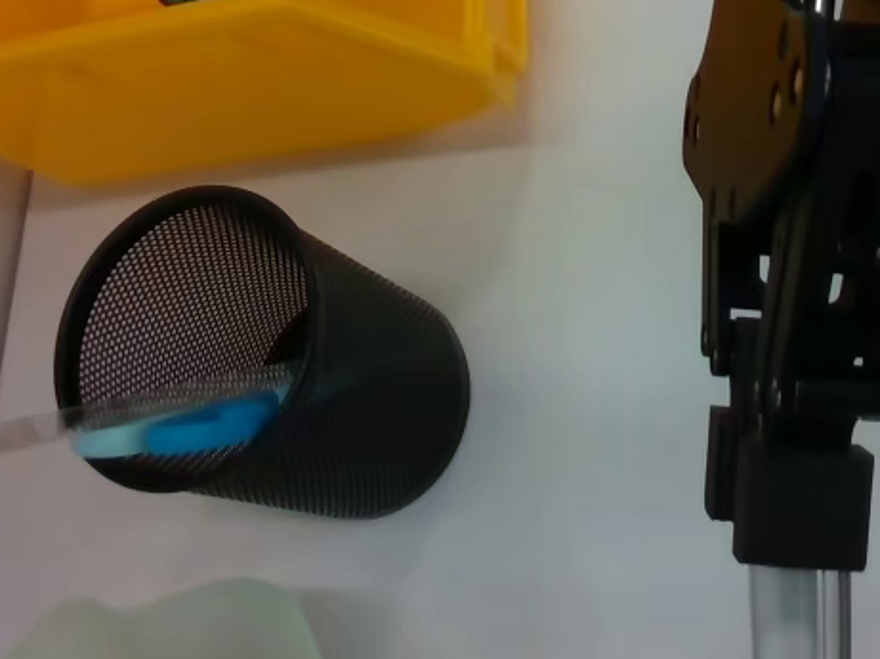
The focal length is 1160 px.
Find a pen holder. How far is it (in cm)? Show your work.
Location: (207, 289)
Edges: (62, 322), (466, 378)
Apparent span = sqrt((466 - 62)^2 + (378 - 322)^2) = 408 px
Real span ≈ 12.6 cm
Distance = focal length * real span / apparent span = 1160 * 12.6 / 408 = 35.8 cm
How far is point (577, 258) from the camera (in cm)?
39.0
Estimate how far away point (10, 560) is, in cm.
43.6
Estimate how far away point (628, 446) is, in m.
0.364
